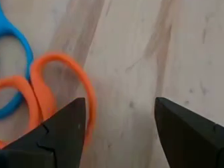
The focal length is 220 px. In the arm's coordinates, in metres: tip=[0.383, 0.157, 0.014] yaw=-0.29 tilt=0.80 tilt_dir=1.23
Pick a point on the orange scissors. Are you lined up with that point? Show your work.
Orange scissors: pixel (41, 90)
Going straight down, the gripper lands at: (117, 110)
Offset right in the image: about -0.039 m
Offset up in the image: about 0.006 m
Image right, in the arm's axes = (cos(yaw), sin(yaw)) = (cos(-0.29), sin(-0.29)) = (0.958, -0.286)
Image up, in the arm's axes = (-sin(yaw), cos(yaw)) = (0.286, 0.958)
Move = offset right * image right + offset up * image up = -0.039 * (0.958, -0.286) + 0.006 * (0.286, 0.958) = (-0.036, 0.017) m
Target = tip + move = (0.383, 0.157) + (-0.036, 0.017) = (0.347, 0.174) m
Length of the move = sqrt((-0.036)^2 + 0.017^2) = 0.040 m
Lined up (within 0.02 m)? 0.040 >= 0.02, so no
